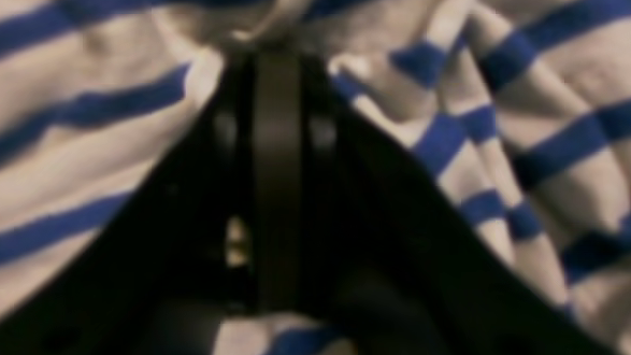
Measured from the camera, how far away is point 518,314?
0.203 feet

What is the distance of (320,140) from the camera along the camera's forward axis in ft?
0.295

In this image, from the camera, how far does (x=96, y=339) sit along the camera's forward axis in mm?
59

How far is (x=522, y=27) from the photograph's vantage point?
0.111m

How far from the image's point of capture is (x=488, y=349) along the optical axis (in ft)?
0.191

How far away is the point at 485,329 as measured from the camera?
0.197 ft

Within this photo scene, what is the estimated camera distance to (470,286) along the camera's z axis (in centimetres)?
6.5

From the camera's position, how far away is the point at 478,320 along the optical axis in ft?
0.200

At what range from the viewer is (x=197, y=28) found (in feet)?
0.390
